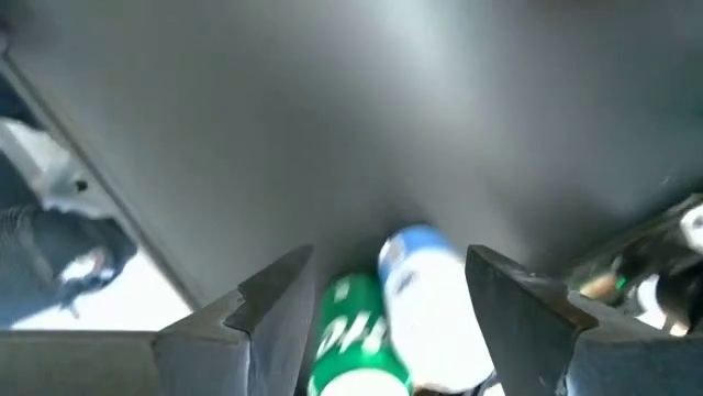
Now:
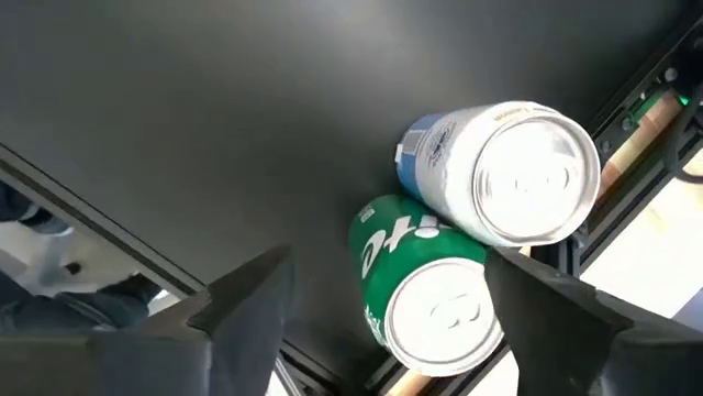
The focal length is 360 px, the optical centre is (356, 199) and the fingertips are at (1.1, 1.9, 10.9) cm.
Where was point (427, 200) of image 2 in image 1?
[386, 310]
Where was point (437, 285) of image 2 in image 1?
[366, 387]
